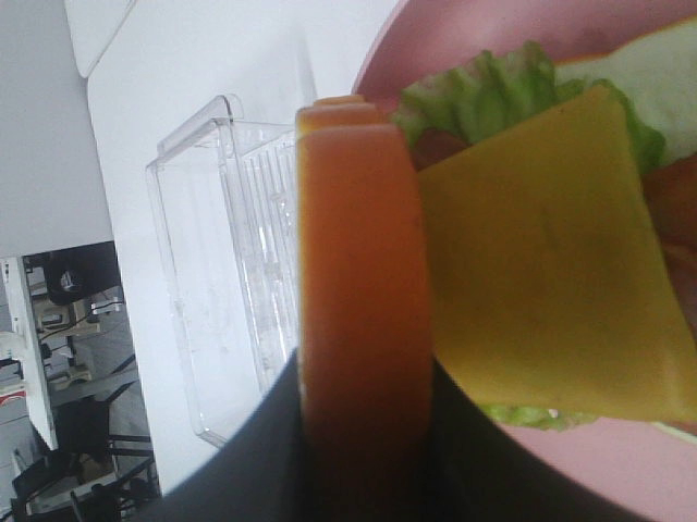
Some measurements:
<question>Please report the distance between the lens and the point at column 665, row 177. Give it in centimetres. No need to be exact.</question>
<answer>12 cm</answer>
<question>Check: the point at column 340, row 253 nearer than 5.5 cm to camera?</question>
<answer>no</answer>
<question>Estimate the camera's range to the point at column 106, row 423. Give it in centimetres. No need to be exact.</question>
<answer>269 cm</answer>
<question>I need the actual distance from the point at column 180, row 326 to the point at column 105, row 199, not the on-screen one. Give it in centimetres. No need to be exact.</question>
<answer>38 cm</answer>
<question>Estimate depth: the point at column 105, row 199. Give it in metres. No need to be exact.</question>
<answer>0.68 m</answer>
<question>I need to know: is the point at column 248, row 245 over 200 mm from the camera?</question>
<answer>yes</answer>
